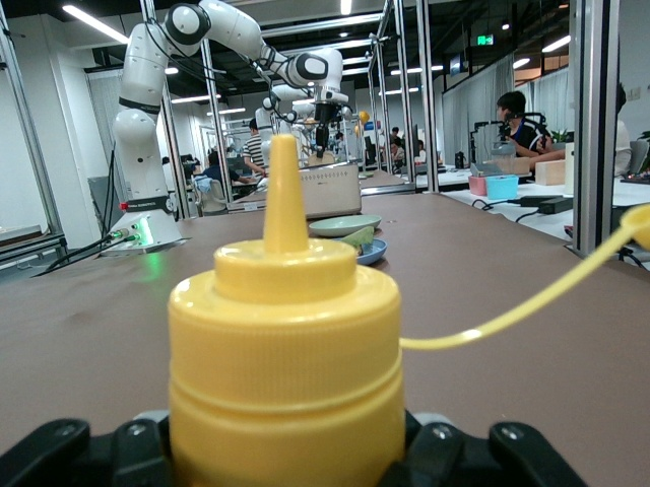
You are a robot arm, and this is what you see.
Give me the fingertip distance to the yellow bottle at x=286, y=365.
9.0 cm
